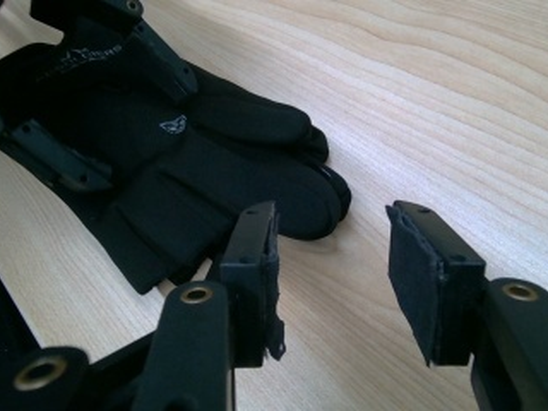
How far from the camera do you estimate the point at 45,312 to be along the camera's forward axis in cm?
18.0

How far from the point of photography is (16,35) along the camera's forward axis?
297 mm

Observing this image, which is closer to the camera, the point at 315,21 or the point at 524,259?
the point at 524,259

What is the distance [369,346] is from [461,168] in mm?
86

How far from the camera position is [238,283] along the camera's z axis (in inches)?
2.87

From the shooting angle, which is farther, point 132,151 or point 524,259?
point 132,151

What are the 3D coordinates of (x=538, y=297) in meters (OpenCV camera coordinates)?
(0.047, 0.016, 0.062)

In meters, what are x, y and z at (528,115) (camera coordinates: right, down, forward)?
(0.116, -0.041, 0.160)

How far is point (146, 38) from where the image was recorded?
18.1cm

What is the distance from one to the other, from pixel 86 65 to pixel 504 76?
0.676ft

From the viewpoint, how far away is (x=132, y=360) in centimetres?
6.5

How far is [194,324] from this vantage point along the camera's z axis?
6.1 cm

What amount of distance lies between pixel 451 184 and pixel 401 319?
6.2cm

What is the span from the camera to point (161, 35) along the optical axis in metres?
0.252

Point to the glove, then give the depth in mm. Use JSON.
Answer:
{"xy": [197, 161], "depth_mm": 177}

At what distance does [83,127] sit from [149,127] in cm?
3.8

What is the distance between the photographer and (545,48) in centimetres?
17.3

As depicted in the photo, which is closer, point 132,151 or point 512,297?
point 512,297
